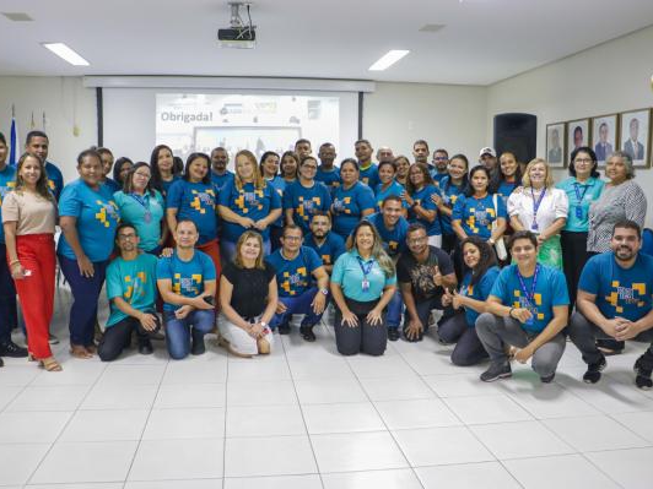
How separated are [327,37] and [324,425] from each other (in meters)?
4.23

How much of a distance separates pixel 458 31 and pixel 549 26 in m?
0.84

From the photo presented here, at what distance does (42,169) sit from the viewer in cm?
362

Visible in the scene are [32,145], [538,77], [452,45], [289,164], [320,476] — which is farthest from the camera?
[538,77]

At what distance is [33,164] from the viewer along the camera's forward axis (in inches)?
139

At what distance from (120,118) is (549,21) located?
5.81 m

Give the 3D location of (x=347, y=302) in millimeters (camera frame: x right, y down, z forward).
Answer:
(162, 437, 4293)

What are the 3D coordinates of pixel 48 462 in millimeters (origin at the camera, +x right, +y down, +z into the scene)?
(-1226, 963, 2473)

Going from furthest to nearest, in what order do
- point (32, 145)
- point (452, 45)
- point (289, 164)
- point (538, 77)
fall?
point (538, 77) > point (452, 45) > point (289, 164) > point (32, 145)

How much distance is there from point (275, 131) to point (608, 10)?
4.82 meters

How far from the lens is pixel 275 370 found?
378cm

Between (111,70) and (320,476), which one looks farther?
(111,70)

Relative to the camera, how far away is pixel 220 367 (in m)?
3.84

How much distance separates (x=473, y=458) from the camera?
2.57 m

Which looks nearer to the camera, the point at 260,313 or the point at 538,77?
the point at 260,313

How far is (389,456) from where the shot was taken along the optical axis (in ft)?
8.46

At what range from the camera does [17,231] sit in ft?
11.6

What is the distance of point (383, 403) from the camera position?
10.5ft

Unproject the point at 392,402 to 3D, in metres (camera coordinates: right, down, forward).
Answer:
(0.37, 0.90, 3.23)

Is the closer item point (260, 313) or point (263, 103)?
point (260, 313)

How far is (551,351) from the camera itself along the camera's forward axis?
3402 millimetres

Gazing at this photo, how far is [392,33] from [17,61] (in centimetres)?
471

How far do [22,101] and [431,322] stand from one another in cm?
672
